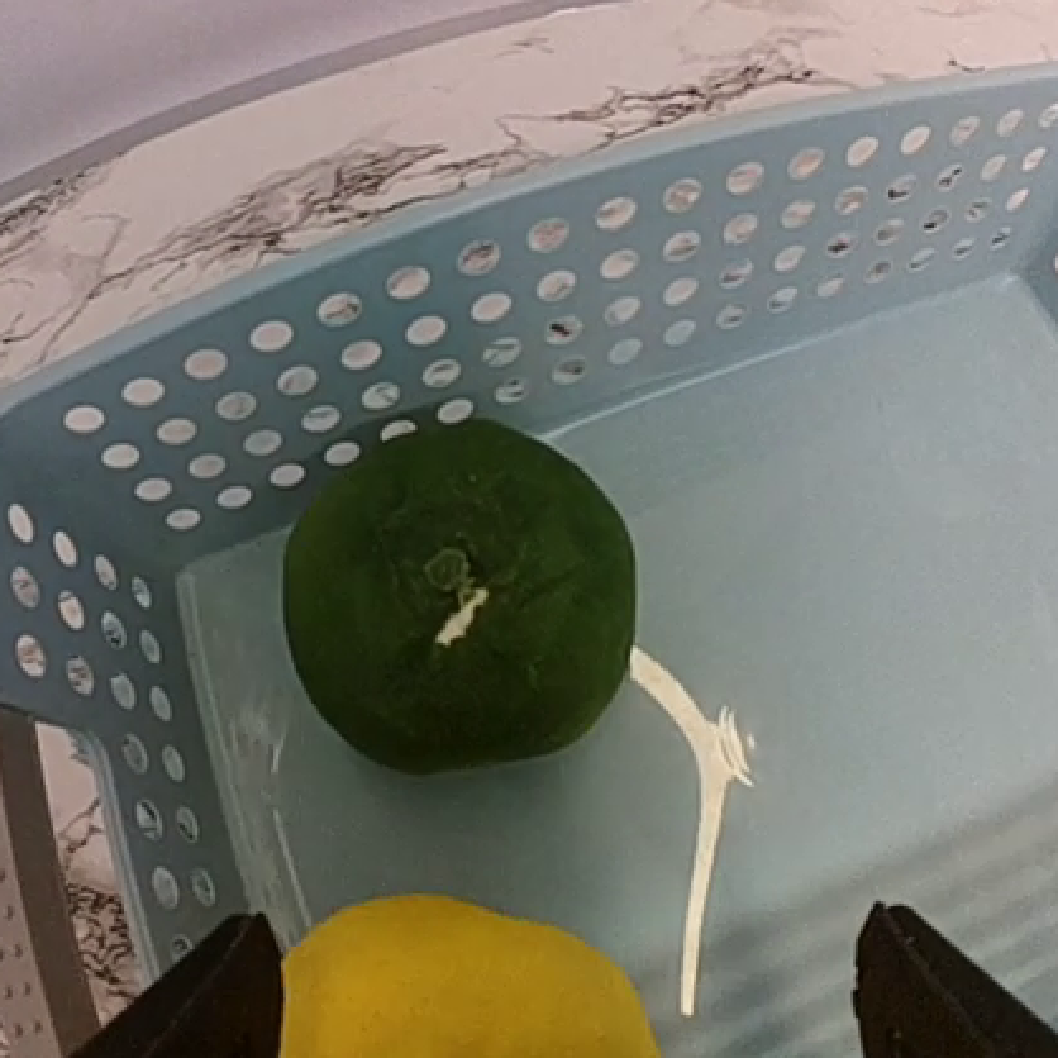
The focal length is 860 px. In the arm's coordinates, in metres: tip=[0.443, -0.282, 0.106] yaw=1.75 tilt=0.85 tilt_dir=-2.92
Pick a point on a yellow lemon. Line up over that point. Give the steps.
Yellow lemon: pixel (456, 1008)
Spot straight below the gripper: (590, 927)
Offset right in the picture ≈ -0.022 m
Offset up in the picture ≈ -0.012 m
Picture right, in the arm's axes = (cos(yaw), sin(yaw)) = (cos(1.75), sin(1.75)) = (-0.178, 0.984)
Picture up, in the arm's axes = (-sin(yaw), cos(yaw)) = (-0.984, -0.178)
Move = offset right * picture right + offset up * picture up = -0.022 * (-0.178, 0.984) + (-0.012) * (-0.984, -0.178) = (0.016, -0.020) m
New position = tip + move = (0.443, -0.282) + (0.016, -0.020) = (0.459, -0.302) m
Length of the move = sqrt(0.016^2 + (-0.020)^2) = 0.026 m
Lined up before the move (within 0.02 m)? 0.026 >= 0.02, so no
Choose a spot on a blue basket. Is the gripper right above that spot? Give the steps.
Blue basket: pixel (621, 175)
Spot straight below the gripper: (590, 927)
Offset right in the picture ≈ 0.012 m
Offset up in the picture ≈ 0.137 m
Picture right, in the arm's axes = (cos(yaw), sin(yaw)) = (cos(1.75), sin(1.75)) = (-0.178, 0.984)
Picture up, in the arm's axes = (-sin(yaw), cos(yaw)) = (-0.984, -0.178)
Move = offset right * picture right + offset up * picture up = 0.012 * (-0.178, 0.984) + 0.137 * (-0.984, -0.178) = (-0.137, -0.013) m
New position = tip + move = (0.443, -0.282) + (-0.137, -0.013) = (0.306, -0.295) m
Length of the move = sqrt((-0.137)^2 + (-0.013)^2) = 0.138 m
Lined up (within 0.02 m)? 0.138 >= 0.02, so no
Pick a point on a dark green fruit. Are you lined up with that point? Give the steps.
Dark green fruit: pixel (456, 596)
Spot straight below the gripper: (590, 927)
Offset right in the picture ≈ -0.022 m
Offset up in the picture ≈ 0.061 m
Picture right, in the arm's axes = (cos(yaw), sin(yaw)) = (cos(1.75), sin(1.75)) = (-0.178, 0.984)
Picture up, in the arm's axes = (-sin(yaw), cos(yaw)) = (-0.984, -0.178)
Move = offset right * picture right + offset up * picture up = -0.022 * (-0.178, 0.984) + 0.061 * (-0.984, -0.178) = (-0.056, -0.033) m
New position = tip + move = (0.443, -0.282) + (-0.056, -0.033) = (0.387, -0.315) m
Length of the move = sqrt((-0.056)^2 + (-0.033)^2) = 0.065 m
Lined up (within 0.02 m)? 0.065 >= 0.02, so no
